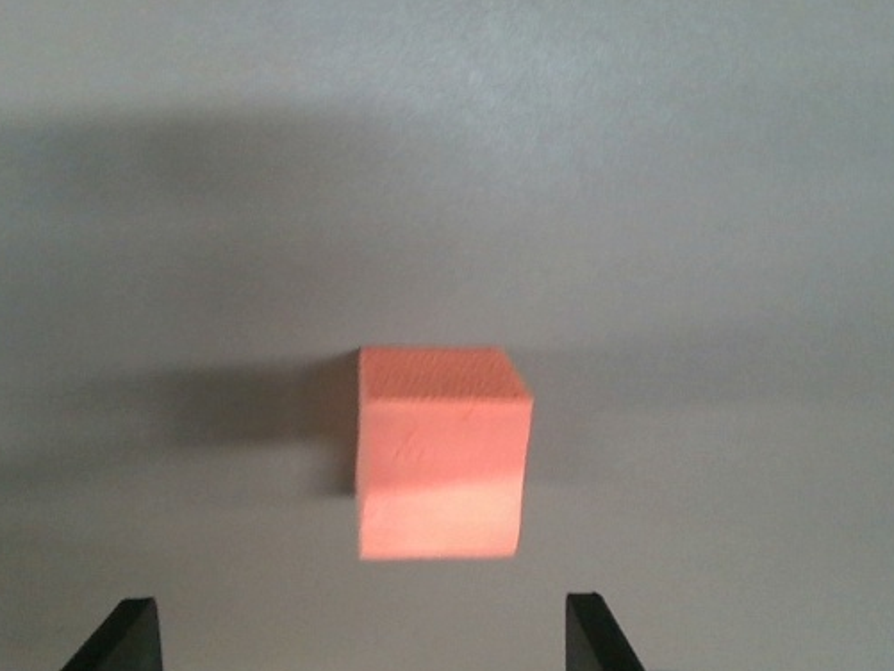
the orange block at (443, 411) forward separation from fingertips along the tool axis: 7.4 centimetres
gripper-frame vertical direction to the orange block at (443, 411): up
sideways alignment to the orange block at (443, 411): 2.3 centimetres right
